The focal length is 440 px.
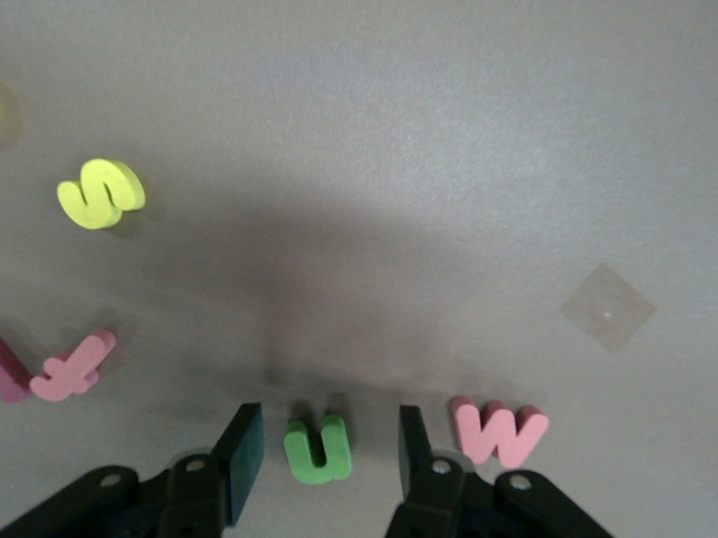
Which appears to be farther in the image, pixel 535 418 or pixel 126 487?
pixel 535 418

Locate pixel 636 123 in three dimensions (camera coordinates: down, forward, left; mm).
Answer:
(-52, 152, -97)

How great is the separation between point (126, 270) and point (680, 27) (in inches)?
8.33

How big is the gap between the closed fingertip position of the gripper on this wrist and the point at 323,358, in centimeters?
2.7

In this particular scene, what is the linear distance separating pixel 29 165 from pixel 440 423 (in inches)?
6.95

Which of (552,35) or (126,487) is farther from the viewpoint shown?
(552,35)

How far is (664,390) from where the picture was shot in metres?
0.17

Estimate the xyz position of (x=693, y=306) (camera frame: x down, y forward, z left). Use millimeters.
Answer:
(14, 165, -127)

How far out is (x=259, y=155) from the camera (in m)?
0.15

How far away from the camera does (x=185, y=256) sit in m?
0.16

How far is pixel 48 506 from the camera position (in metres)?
0.10

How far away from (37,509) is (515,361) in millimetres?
150

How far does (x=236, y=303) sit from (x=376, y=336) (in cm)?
5.3

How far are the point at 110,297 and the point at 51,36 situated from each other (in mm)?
89

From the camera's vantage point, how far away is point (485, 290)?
162 millimetres

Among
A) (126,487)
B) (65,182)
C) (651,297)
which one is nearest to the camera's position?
(126,487)

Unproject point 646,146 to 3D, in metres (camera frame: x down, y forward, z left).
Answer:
(-0.045, 0.154, -0.102)

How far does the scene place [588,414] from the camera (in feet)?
0.56

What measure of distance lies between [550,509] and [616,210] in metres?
0.11

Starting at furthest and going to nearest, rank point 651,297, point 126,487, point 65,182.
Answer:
point 651,297 → point 65,182 → point 126,487

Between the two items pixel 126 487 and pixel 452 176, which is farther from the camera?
pixel 452 176

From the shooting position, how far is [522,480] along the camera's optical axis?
4.14 inches

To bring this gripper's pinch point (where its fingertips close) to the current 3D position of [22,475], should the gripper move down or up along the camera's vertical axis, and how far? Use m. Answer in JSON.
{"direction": "down", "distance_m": 0.021}

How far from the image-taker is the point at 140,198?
148 mm

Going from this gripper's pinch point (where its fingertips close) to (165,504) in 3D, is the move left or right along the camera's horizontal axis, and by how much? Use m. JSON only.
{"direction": "left", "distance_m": 0.036}

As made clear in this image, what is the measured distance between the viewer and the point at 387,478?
0.572 ft

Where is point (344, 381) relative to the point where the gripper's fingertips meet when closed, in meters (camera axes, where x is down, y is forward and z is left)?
(-0.017, 0.003, -0.004)
